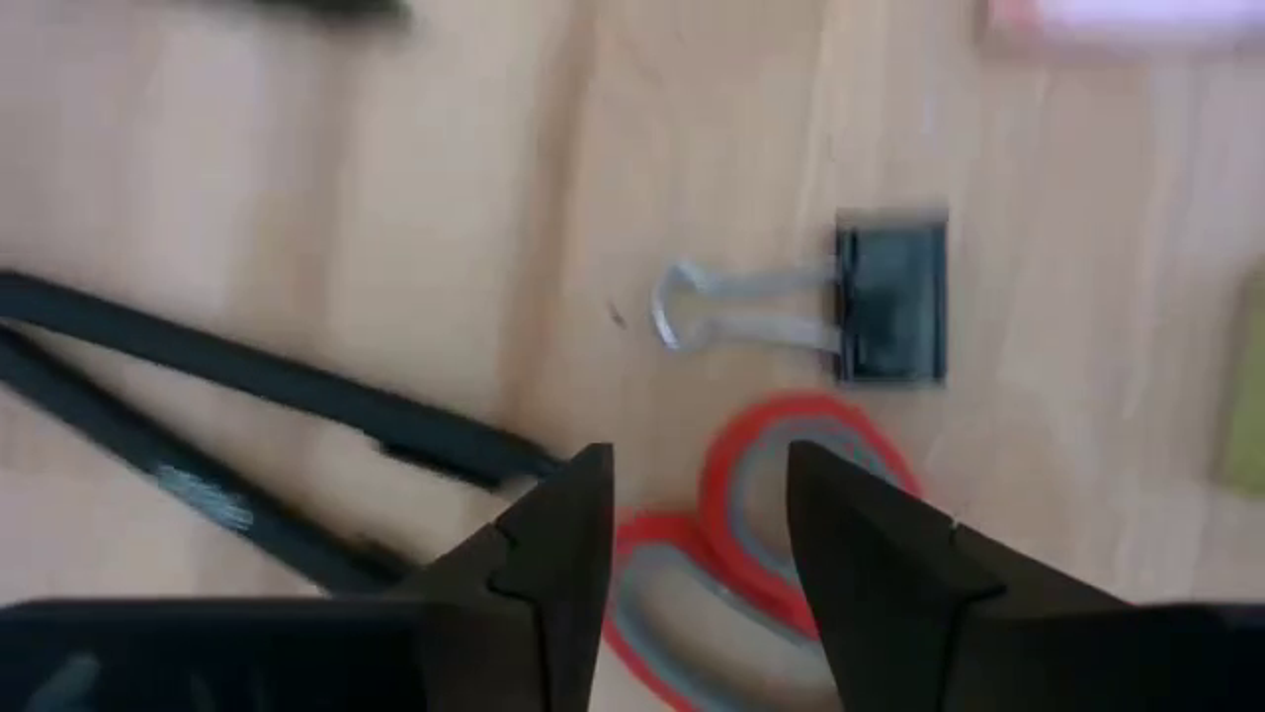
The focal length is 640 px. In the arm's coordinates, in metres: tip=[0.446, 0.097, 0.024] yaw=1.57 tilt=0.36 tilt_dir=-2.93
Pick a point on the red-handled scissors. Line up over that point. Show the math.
Red-handled scissors: pixel (704, 542)
Spot straight below the gripper: (694, 446)
Error right in the image ≈ 0.002 m
Error up in the image ≈ -0.021 m
Image right, in the arm's axes = (cos(yaw), sin(yaw)) = (cos(1.57), sin(1.57)) = (0.001, 1.000)
Image up, in the arm's axes = (-sin(yaw), cos(yaw)) = (-1.000, 0.001)
Move = error right · image right + error up · image up = 0.002 · (0.001, 1.000) + (-0.021) · (-1.000, 0.001) = (0.021, 0.002) m
Goal = tip + move = (0.446, 0.097) + (0.021, 0.002) = (0.467, 0.099) m
Distance to move = √(0.021² + 0.002²) = 0.021 m
Lined up before the move (within 0.02 m)? 0.021 ≥ 0.02, so no
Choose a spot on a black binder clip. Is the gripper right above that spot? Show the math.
Black binder clip: pixel (880, 337)
Spot straight below the gripper: (694, 446)
Error right in the image ≈ 0.036 m
Error up in the image ≈ 0.023 m
Image right, in the arm's axes = (cos(yaw), sin(yaw)) = (cos(1.57), sin(1.57)) = (0.001, 1.000)
Image up, in the arm's axes = (-sin(yaw), cos(yaw)) = (-1.000, 0.001)
Move = error right · image right + error up · image up = 0.036 · (0.001, 1.000) + 0.023 · (-1.000, 0.001) = (-0.023, 0.036) m
Goal = tip + move = (0.446, 0.097) + (-0.023, 0.036) = (0.423, 0.133) m
Distance to move = √((-0.023)² + 0.036²) = 0.043 m
Lined up (within 0.02 m)? 0.043 ≥ 0.02, so no
